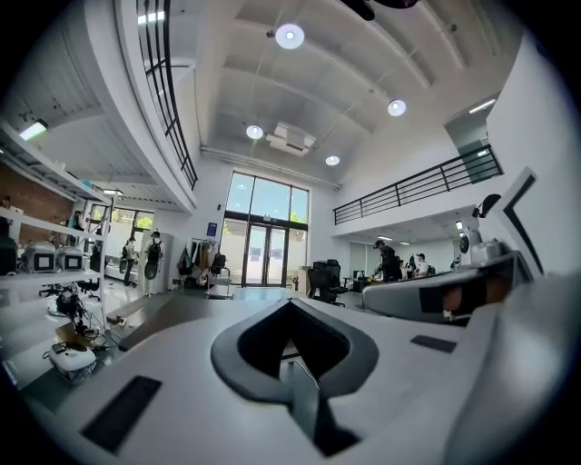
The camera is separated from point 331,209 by 6.62 metres.
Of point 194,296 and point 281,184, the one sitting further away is point 281,184.
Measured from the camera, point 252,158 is 4.91 metres away.
